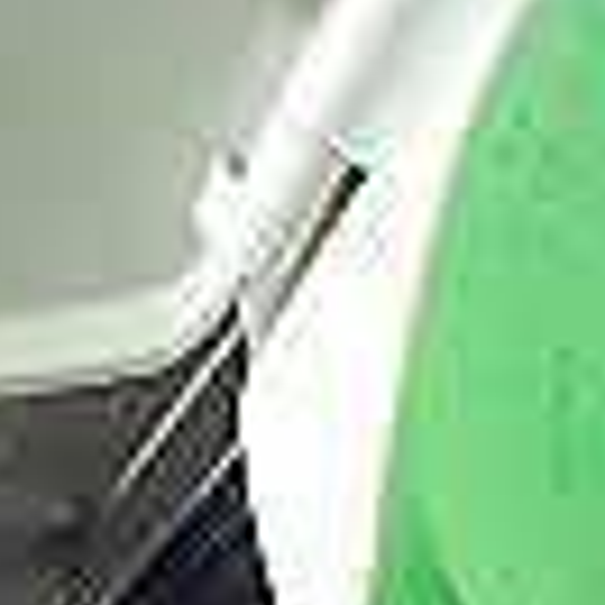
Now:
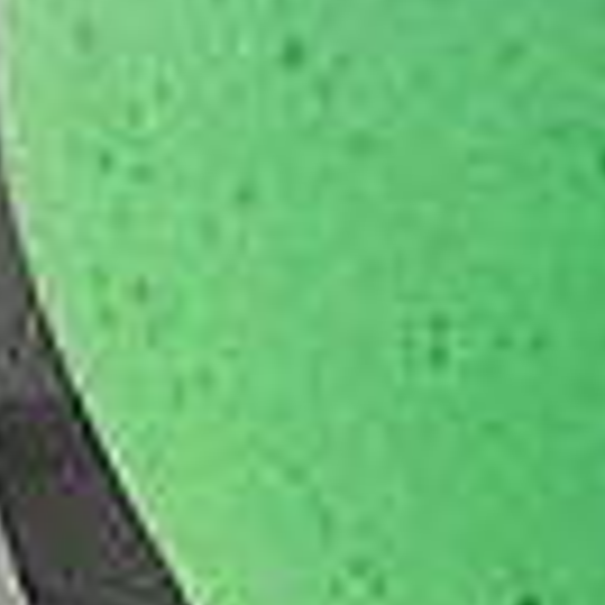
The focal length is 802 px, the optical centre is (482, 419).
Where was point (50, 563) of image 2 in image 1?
out of view
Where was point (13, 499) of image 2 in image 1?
out of view
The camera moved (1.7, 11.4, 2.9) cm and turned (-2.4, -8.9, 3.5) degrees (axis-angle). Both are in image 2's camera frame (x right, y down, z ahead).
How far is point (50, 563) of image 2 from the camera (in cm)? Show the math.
In image 1: out of view, so can't triangulate
Estimated depth ~ 79.9 cm
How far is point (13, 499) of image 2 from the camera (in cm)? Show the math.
In image 1: out of view, so can't triangulate
Estimated depth ~ 81.1 cm
